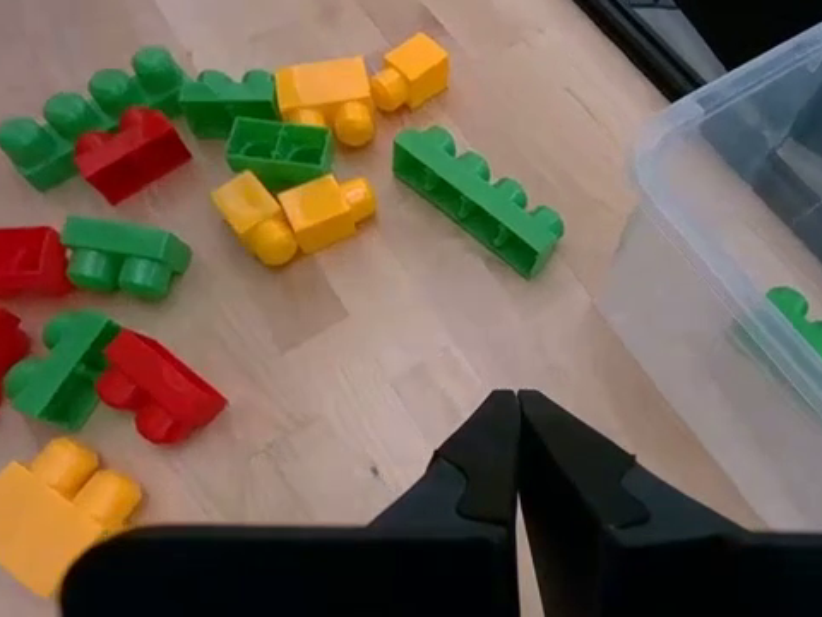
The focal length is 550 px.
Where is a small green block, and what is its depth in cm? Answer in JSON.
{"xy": [47, 383], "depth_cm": 29.6}
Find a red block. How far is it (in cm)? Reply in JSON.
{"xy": [127, 156], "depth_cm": 35.5}
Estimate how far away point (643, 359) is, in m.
0.348
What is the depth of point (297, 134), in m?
0.361
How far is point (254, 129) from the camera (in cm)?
36.1
